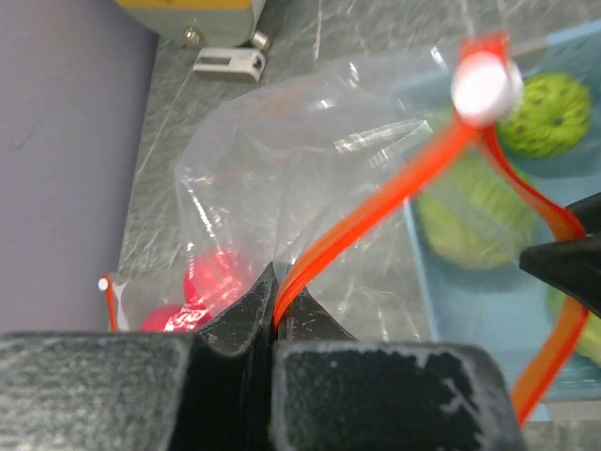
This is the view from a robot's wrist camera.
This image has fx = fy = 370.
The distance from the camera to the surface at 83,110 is 50.4 centimetres.
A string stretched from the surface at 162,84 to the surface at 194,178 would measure 18.9 centimetres.
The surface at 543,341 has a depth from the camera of 32.4 centimetres.
